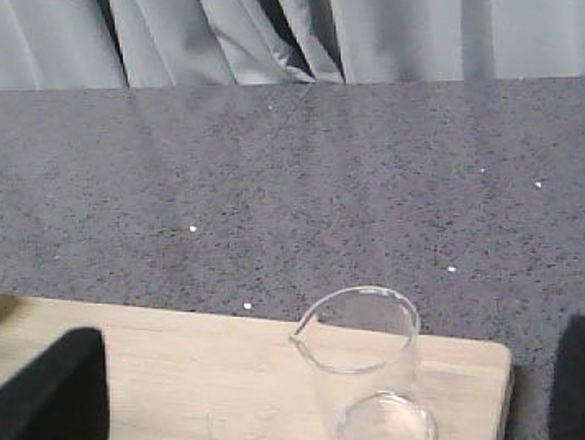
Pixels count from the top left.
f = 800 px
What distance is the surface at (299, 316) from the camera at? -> The depth is 17.9in.
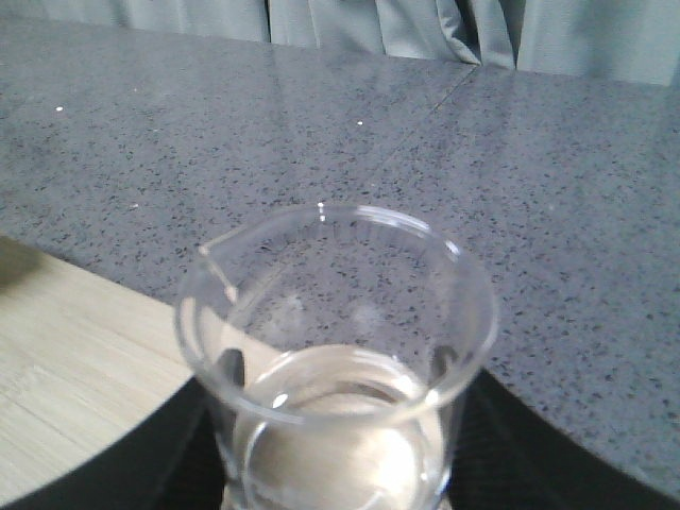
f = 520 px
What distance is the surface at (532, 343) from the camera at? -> The depth is 6.8in.
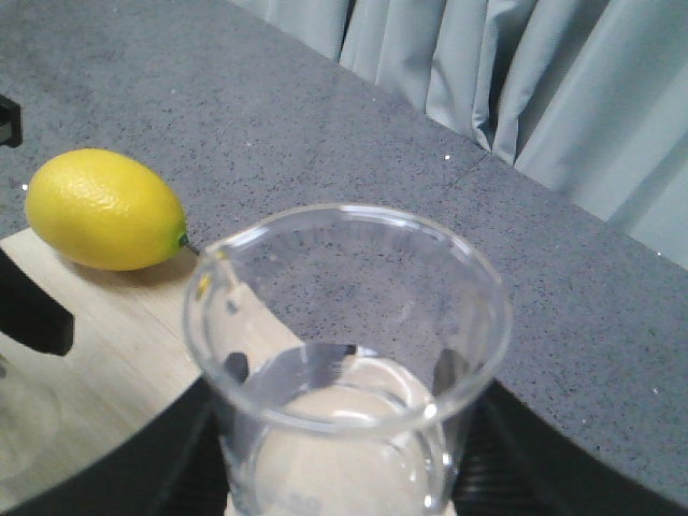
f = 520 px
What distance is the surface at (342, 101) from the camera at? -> The depth is 21.5in.
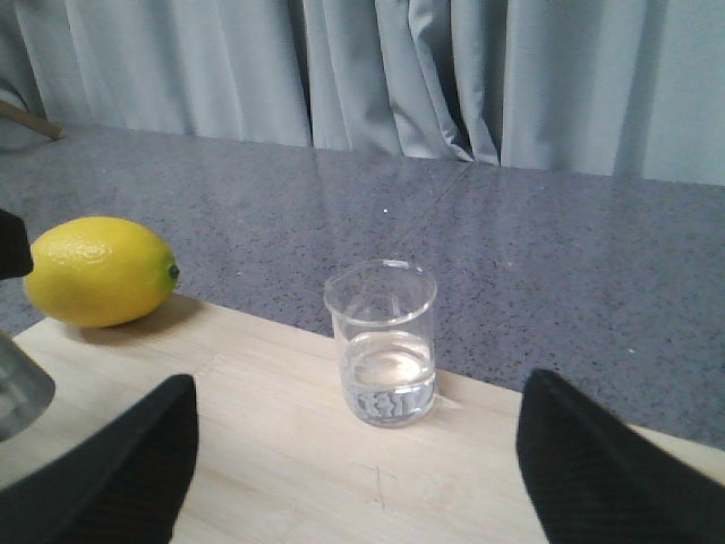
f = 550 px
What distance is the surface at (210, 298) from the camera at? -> The depth is 15.4in.
